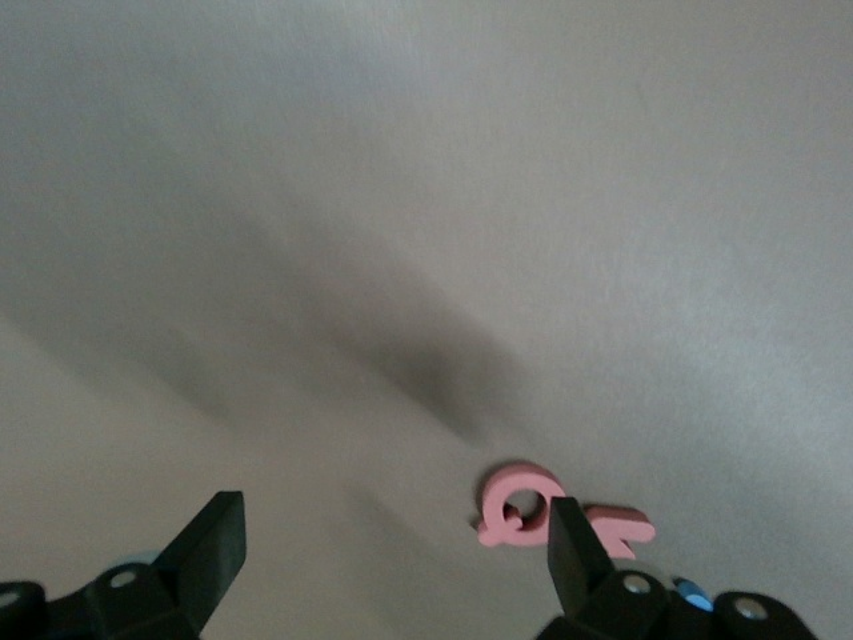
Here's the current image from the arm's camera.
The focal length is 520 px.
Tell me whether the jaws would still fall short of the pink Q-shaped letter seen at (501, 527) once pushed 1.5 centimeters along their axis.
yes
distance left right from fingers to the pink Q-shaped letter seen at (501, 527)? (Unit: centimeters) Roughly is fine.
right: 4
